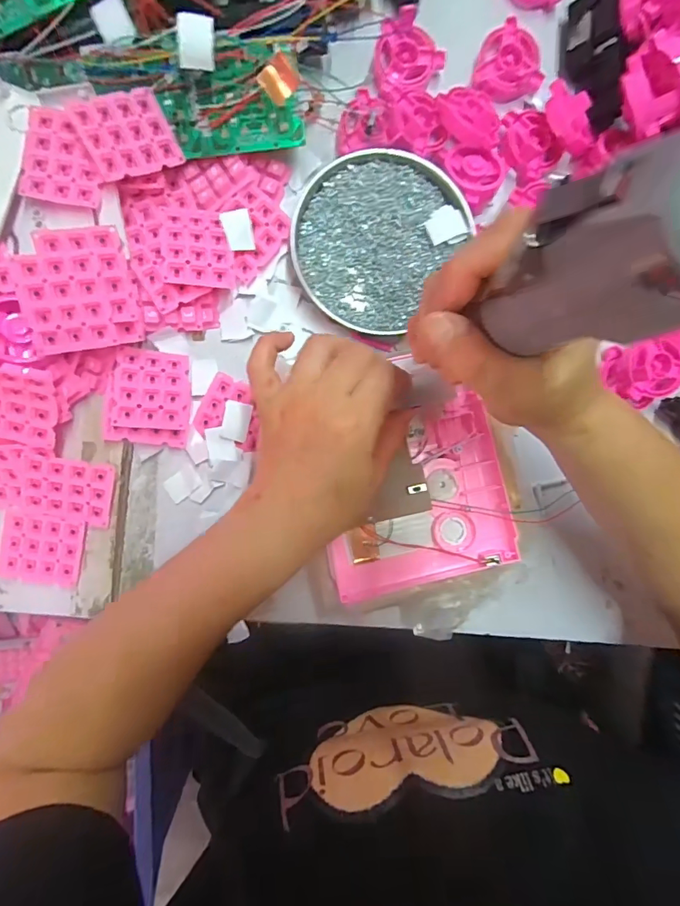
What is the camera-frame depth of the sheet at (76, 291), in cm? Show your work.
Edges: (15, 291), (138, 291)
Physical span parallel to the image plane ~ 8.0 cm
Span in the image = 138 - 15 = 123 px
Focal length ~ 460 px
Depth = focal length * physical span / span in the image = 460 * 8.0 / 123 = 29.9 cm
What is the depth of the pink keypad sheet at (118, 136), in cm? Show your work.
Edges: (105, 94), (146, 175)
Physical span parallel to the image plane ~ 6.1 cm
Span in the image = sqrt((146 - 105)**2 + (175 - 94)**2) = 91 px
Depth = focal length * physical span / span in the image = 460 * 6.1 / 91 = 30.8 cm
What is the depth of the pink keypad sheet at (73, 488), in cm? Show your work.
Edges: (22, 485), (112, 499)
Physical span parallel to the image plane ~ 6.6 cm
Span in the image = sqrt((112 - 22)**2 + (499 - 485)**2) = 91 px
Depth = focal length * physical span / span in the image = 460 * 6.6 / 91 = 33.4 cm
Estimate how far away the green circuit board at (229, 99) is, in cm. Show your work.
Edges: (157, 99), (299, 99)
Physical span parallel to the image plane ~ 10.1 cm
Span in the image = 299 - 157 = 142 px
Depth = focal length * physical span / span in the image = 460 * 10.1 / 142 = 32.7 cm
